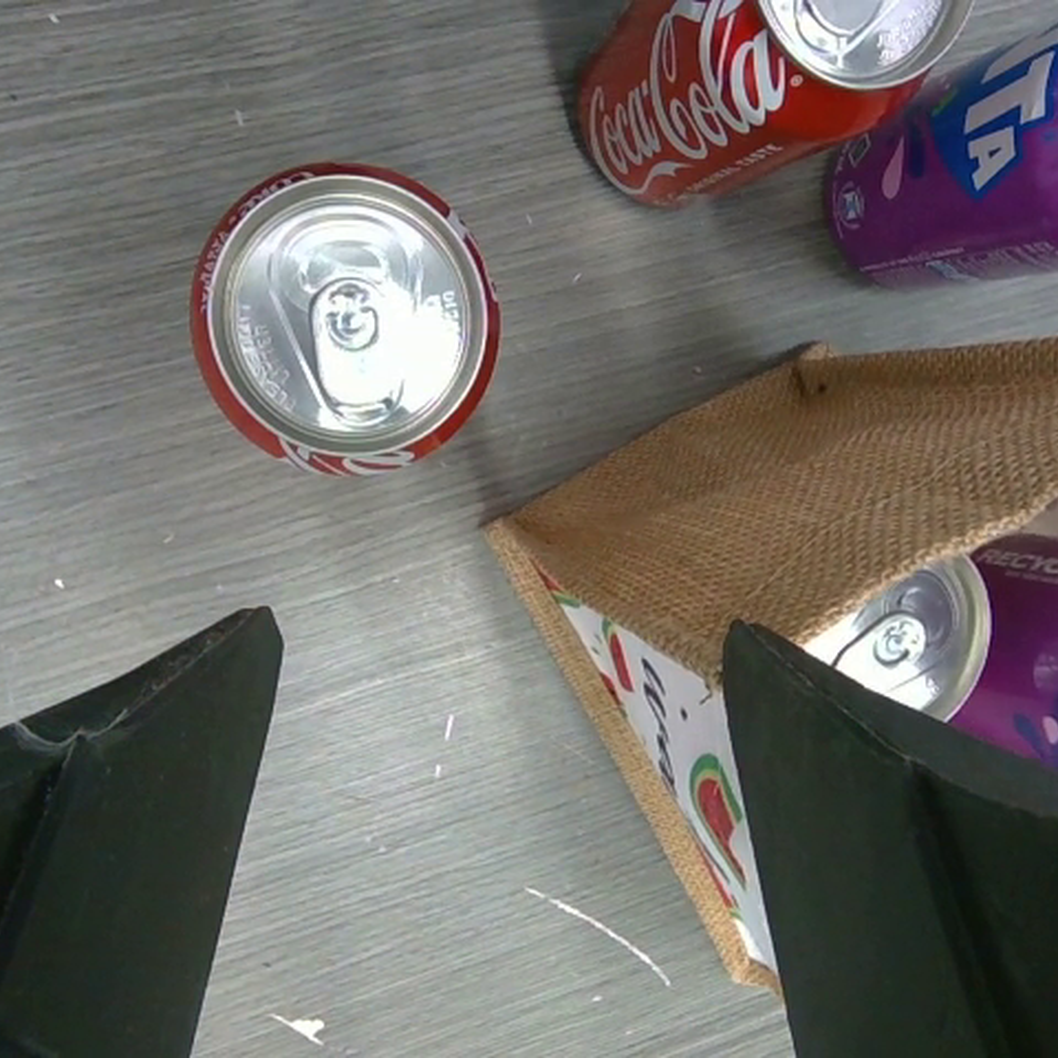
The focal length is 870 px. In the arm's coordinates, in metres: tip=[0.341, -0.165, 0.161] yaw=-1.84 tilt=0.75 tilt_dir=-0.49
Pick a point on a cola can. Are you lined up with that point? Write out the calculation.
Cola can: pixel (710, 100)
Where the gripper would land, going straight down: (414, 516)
Gap right in the picture ≈ 0.060 m
Gap up in the picture ≈ 0.109 m
Picture right, in the arm's axes = (cos(yaw), sin(yaw)) = (cos(-1.84), sin(-1.84)) = (-0.266, -0.964)
Picture up, in the arm's axes = (-sin(yaw), cos(yaw)) = (0.964, -0.266)
Move = gap right × picture right + gap up × picture up = 0.060 × (-0.266, -0.964) + 0.109 × (0.964, -0.266) = (0.089, -0.087) m
Target = tip + move = (0.341, -0.165) + (0.089, -0.087) = (0.430, -0.252) m
Distance to move = √(0.089² + (-0.087)²) = 0.124 m
Lined up (within 0.02 m)? 0.124 ≥ 0.02, so no
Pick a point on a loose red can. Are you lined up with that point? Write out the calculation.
Loose red can: pixel (347, 320)
Where the gripper would land, going straight down: (414, 516)
Gap right in the picture ≈ -0.024 m
Gap up in the picture ≈ 0.054 m
Picture right, in the arm's axes = (cos(yaw), sin(yaw)) = (cos(-1.84), sin(-1.84)) = (-0.266, -0.964)
Picture up, in the arm's axes = (-sin(yaw), cos(yaw)) = (0.964, -0.266)
Move = gap right × picture right + gap up × picture up = -0.024 × (-0.266, -0.964) + 0.054 × (0.964, -0.266) = (0.058, 0.009) m
Target = tip + move = (0.341, -0.165) + (0.058, 0.009) = (0.399, -0.156) m
Distance to move = √(0.058² + 0.009²) = 0.059 m
Lined up (within 0.02 m)? 0.059 ≥ 0.02, so no
